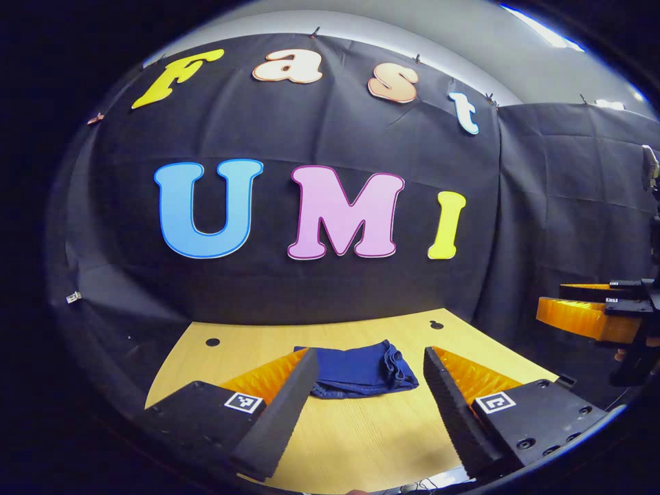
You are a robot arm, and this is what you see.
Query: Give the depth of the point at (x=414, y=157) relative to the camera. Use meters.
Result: 0.650 meters.
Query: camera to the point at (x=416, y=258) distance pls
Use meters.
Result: 0.746 meters.
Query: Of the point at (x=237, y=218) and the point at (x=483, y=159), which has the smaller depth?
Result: The point at (x=237, y=218).
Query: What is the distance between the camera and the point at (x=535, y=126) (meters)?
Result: 0.558 meters.
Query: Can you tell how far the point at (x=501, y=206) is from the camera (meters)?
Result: 0.789 meters.
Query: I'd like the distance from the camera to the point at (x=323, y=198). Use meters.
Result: 0.629 meters.
